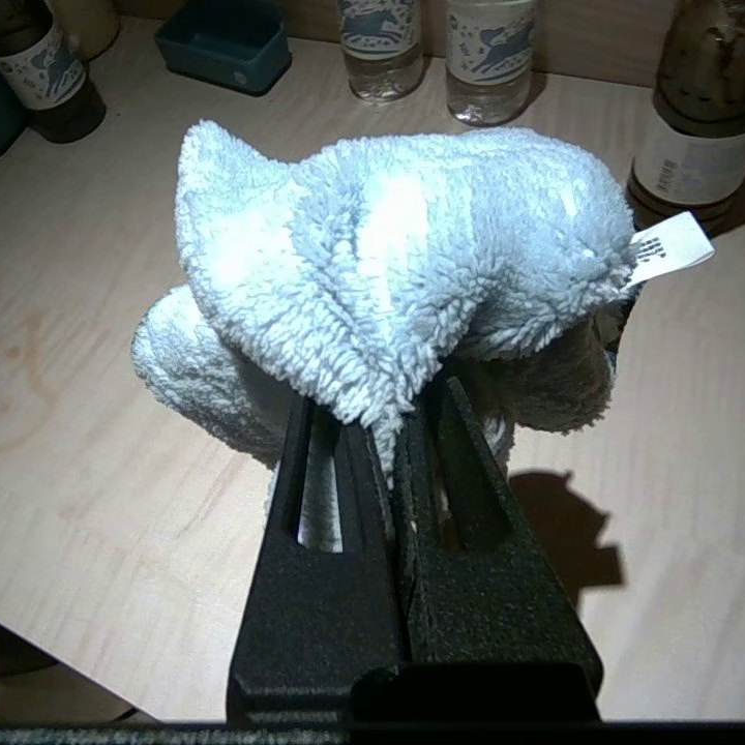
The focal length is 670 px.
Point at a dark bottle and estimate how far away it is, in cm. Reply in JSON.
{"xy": [19, 32], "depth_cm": 51.1}
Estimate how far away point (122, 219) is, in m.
0.540
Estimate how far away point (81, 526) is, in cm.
41.5
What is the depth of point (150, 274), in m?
0.505
